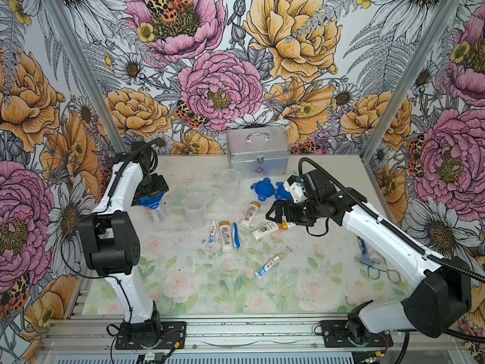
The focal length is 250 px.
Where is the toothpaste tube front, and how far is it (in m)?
(261, 270), 0.871 m
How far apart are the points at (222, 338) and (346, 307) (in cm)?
40.0
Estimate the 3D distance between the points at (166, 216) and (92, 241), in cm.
52.2
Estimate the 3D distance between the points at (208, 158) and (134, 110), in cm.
39.3
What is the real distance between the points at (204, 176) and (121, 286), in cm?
65.6
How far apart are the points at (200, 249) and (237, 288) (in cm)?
19.3
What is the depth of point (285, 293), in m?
0.835
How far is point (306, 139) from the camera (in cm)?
121.1
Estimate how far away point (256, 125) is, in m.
1.142
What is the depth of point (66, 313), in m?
0.843
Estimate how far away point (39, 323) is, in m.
0.726
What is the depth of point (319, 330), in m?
0.769
